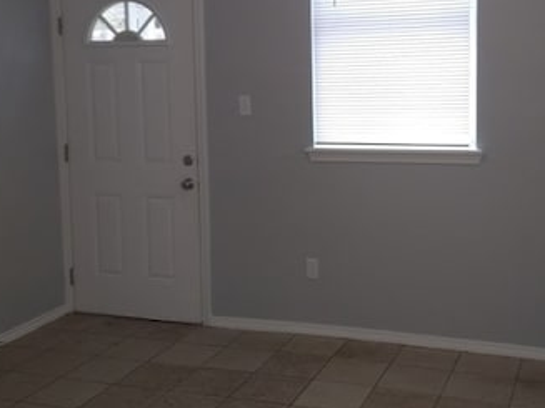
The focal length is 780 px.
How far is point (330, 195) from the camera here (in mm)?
4182

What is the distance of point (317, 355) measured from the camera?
409 cm

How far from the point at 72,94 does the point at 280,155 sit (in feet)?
4.52

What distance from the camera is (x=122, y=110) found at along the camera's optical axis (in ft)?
15.0

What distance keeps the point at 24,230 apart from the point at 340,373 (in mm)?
1989

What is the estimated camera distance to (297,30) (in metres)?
4.09

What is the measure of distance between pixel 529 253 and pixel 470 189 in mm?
425

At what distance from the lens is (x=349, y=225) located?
4.18m

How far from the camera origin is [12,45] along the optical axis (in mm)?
4320

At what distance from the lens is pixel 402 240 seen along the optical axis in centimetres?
409

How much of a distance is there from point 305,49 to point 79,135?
154 centimetres

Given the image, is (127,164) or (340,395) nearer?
(340,395)

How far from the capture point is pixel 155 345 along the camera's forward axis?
434cm

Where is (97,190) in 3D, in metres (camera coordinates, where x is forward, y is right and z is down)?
(4.75, -1.06, -0.09)

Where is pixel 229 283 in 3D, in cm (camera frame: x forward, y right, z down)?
(452, -25, 46)

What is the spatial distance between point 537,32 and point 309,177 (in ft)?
4.56

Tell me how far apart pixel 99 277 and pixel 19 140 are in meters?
0.99

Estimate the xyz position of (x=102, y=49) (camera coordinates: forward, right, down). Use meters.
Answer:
(4.56, -1.00, -0.92)

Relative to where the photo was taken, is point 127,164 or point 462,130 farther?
point 127,164

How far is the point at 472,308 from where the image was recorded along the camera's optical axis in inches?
158
